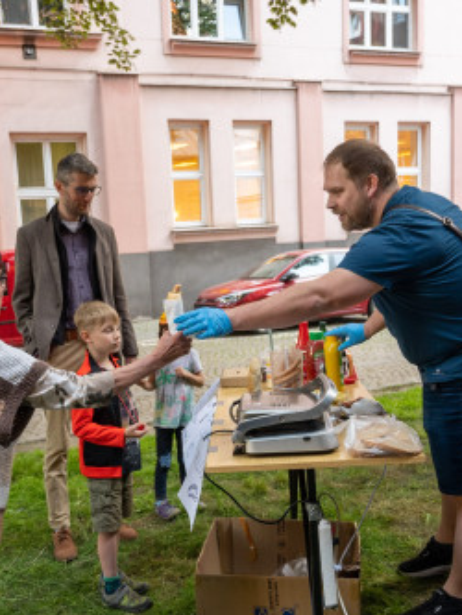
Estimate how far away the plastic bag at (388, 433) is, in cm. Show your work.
Edge pixels: (343, 444), (422, 443)
True size ~ 26.8 cm
Size in pixels = sqrt((422 - 343)**2 + (444 - 443)**2) = 79 px
Focal length ~ 740 px
Depth = focal length * true size / size in pixels = 740 * 26.8 / 79 = 251.0 cm
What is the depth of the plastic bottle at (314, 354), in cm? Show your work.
Edge pixels: (318, 330), (312, 379)
True size ~ 24.0 cm
Size in pixels = sqrt((318 - 312)**2 + (379 - 330)**2) = 49 px
Depth = focal length * true size / size in pixels = 740 * 24.0 / 49 = 362.4 cm
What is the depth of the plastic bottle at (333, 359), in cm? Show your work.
Edge pixels: (332, 335), (337, 390)
True size ~ 25.5 cm
Size in pixels = sqrt((337 - 332)**2 + (390 - 335)**2) = 55 px
Depth = focal length * true size / size in pixels = 740 * 25.5 / 55 = 343.1 cm
